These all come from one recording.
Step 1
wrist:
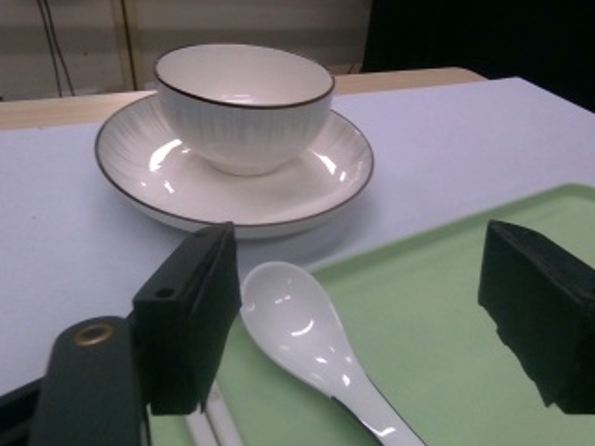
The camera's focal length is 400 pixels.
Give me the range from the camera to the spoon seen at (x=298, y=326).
Around 17.8 cm.
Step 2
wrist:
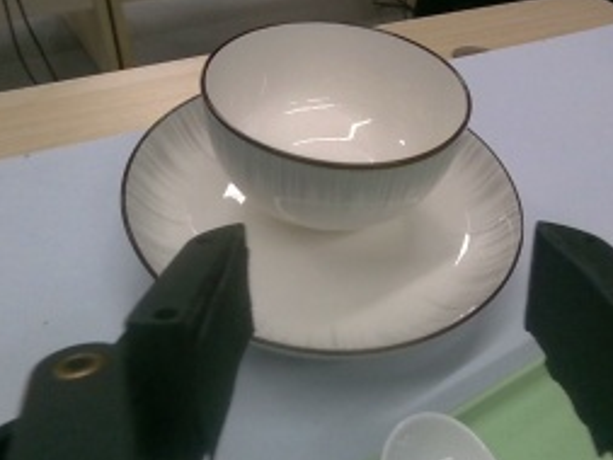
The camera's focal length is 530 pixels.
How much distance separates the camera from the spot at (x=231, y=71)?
I'd estimate 23.8 cm.
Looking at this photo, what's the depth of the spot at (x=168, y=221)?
It's about 23.9 cm away.
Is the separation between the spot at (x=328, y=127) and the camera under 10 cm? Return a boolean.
false
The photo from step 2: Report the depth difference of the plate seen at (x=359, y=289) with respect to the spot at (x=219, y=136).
My estimate is 3.1 cm.
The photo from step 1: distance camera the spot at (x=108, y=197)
Roughly 25.9 cm from the viewpoint.
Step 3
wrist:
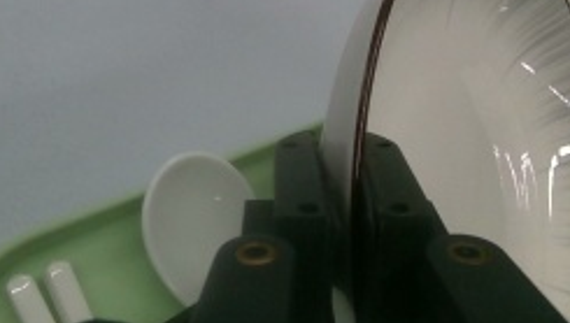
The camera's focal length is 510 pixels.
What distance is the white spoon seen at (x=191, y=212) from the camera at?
Estimated at 16.3 cm.
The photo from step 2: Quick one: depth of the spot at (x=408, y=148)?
25.9 cm or so.
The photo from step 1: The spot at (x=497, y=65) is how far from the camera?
Estimated at 101.9 cm.
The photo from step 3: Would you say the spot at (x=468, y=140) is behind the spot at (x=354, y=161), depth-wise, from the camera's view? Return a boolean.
true
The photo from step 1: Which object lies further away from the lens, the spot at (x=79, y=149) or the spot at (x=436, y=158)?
The spot at (x=436, y=158) is the farther one.
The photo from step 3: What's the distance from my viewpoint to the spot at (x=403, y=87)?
Looks like 16.8 cm.
